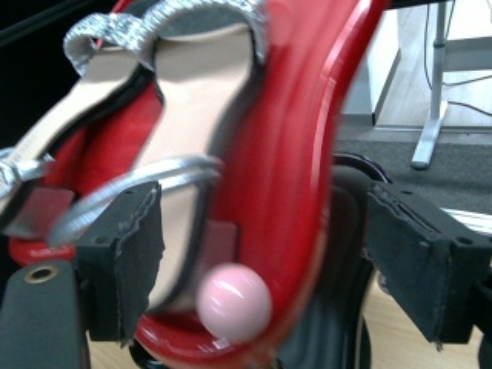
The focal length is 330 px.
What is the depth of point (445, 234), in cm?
7.0
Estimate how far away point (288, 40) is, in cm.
21.9
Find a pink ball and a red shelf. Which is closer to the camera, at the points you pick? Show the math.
Pink ball: at (234, 302), depth ≈ 14.0 cm
Red shelf: at (294, 154), depth ≈ 18.4 cm
Comparison: 14.0 < 18.4
Closer: pink ball
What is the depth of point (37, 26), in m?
0.831
